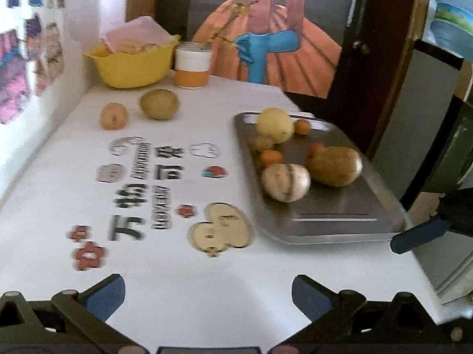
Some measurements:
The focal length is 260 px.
* **camera proximity the yellow bowl at 132,62 vs the striped melon at 283,182:** The striped melon
* **width of the striped melon at 283,182:** 5.4 centimeters
* **nearer the camera, the orange-and-white cup at 192,65 or the big yellow fruit at 275,126:** The big yellow fruit
* **camera proximity the brownish-green fruit at 335,165 vs the steel tray at 330,237:** The steel tray
